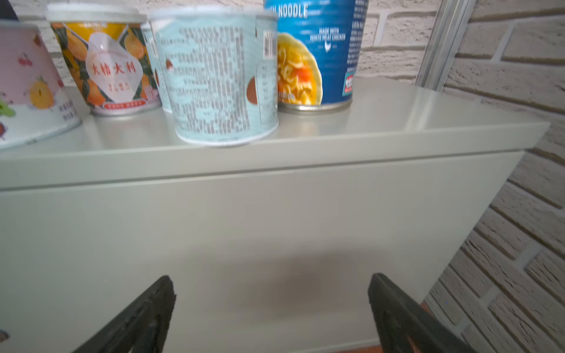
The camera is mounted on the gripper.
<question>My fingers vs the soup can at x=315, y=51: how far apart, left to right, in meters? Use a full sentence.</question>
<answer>The side-to-side move that centers the gripper on the soup can at x=315, y=51 is 0.03 meters to the right.</answer>
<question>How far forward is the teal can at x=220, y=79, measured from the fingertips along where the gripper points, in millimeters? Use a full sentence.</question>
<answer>In the gripper's forward direction, the gap from the tips to the teal can at x=220, y=79 measures 54 millimeters.</answer>
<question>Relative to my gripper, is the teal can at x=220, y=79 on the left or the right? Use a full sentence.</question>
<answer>Aligning the TCP with the teal can at x=220, y=79 requires a shift to the left.</answer>
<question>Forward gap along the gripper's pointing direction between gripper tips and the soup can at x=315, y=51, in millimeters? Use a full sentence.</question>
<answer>Ignoring sideways offset, the soup can at x=315, y=51 is ahead of the fingertips along the tool axis by 91 millimeters.</answer>
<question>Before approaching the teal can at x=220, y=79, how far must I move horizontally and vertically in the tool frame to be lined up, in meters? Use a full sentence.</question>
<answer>The in-plane displacement from the gripper axis to the teal can at x=220, y=79 amounts to 0.03 meters to the left and 0.08 meters up.</answer>
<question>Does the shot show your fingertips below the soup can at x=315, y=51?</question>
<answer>Yes.</answer>
